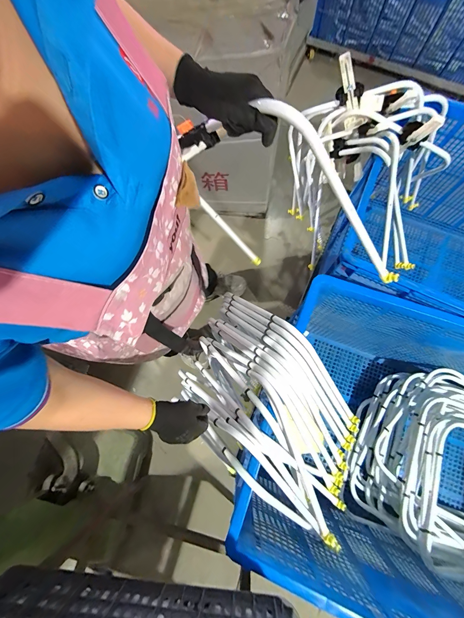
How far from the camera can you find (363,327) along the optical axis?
94.3 cm

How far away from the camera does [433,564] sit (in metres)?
0.806

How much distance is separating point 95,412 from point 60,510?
962mm

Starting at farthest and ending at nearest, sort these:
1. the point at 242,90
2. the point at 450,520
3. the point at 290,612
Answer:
the point at 450,520 > the point at 290,612 > the point at 242,90

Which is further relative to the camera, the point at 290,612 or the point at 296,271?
the point at 296,271

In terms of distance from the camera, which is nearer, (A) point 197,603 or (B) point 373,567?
(A) point 197,603

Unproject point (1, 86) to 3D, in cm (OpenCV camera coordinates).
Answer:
(-12.4, -12.1, 14.7)

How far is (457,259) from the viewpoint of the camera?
1345mm

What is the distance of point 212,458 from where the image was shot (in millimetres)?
1203

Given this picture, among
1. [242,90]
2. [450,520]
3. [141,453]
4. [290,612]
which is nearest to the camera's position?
[242,90]

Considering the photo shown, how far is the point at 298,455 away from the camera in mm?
665

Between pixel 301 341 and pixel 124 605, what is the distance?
603 mm

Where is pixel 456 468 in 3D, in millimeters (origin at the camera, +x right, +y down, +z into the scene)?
(875, 623, 1061)

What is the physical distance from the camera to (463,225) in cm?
126.5

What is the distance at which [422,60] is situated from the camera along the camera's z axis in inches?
61.79

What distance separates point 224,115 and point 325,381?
628 millimetres

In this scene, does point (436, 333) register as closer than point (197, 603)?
No

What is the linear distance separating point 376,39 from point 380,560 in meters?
2.543

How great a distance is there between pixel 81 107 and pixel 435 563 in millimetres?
1295

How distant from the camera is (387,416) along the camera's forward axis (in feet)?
3.285

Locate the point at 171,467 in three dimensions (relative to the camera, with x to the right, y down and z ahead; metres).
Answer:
(-0.268, 0.706, 1.223)

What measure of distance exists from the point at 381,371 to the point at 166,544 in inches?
47.03

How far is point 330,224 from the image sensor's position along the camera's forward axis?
4.823 feet
